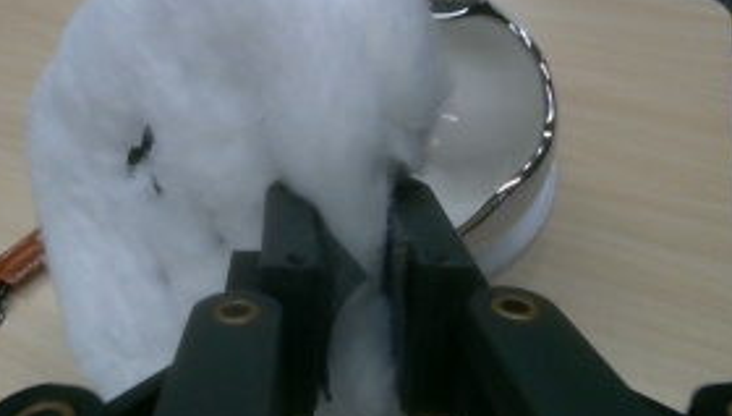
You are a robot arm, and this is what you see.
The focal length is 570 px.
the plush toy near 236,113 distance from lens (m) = 0.105
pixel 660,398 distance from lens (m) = 0.275
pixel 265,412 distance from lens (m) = 0.056
